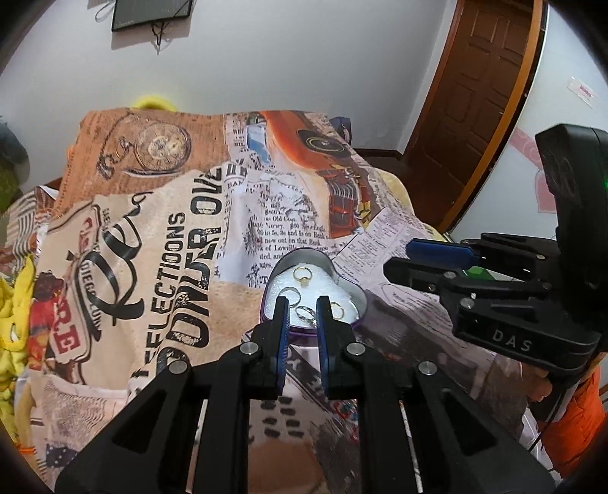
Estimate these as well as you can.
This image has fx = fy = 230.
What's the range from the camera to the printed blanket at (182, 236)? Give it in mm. 251 millimetres.
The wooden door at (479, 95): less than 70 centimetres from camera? No.
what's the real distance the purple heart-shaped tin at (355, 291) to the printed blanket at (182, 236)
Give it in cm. 20.6 centimetres.
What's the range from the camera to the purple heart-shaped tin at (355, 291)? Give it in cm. 22.9 centimetres.
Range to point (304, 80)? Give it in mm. 1189 millimetres.
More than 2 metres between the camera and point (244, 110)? No.
